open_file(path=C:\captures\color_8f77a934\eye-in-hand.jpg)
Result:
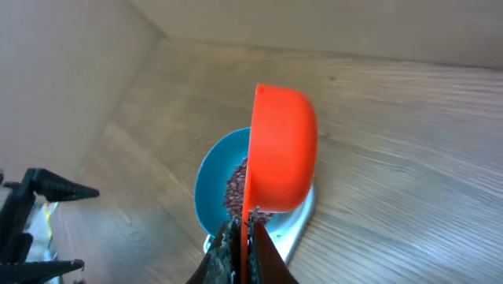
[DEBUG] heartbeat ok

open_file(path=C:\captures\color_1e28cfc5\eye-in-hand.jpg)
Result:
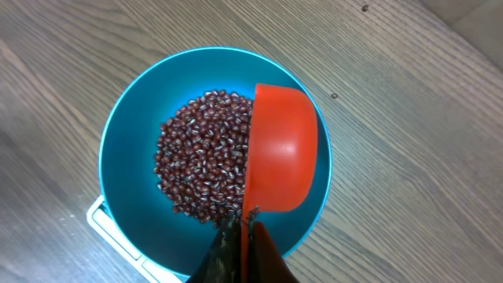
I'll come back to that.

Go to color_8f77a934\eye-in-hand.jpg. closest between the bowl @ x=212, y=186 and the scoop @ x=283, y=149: scoop
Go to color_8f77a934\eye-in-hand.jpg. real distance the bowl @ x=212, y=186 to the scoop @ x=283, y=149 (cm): 34.3
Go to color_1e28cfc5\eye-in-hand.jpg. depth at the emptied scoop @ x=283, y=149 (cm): 10.0
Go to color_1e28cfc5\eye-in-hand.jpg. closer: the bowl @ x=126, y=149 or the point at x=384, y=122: bowl @ x=126, y=149
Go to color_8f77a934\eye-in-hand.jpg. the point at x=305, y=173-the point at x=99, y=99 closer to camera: point at x=305, y=173
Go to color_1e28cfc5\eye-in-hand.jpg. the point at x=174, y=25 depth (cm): 29.8
